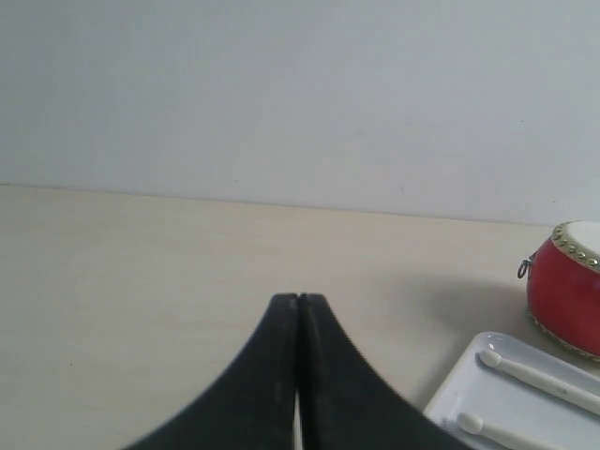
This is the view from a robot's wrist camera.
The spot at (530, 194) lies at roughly 71.8 centimetres from the camera.
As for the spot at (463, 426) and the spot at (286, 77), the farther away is the spot at (286, 77).
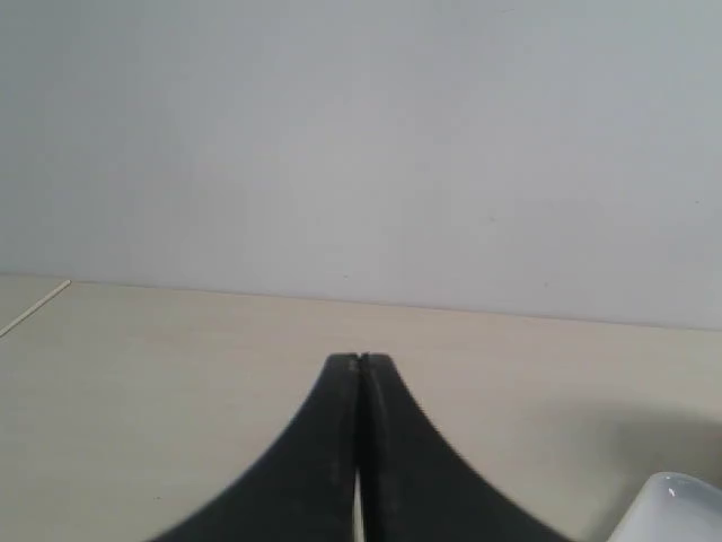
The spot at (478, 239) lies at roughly 66.2 centimetres from the camera.
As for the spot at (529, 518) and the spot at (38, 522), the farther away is the spot at (38, 522).
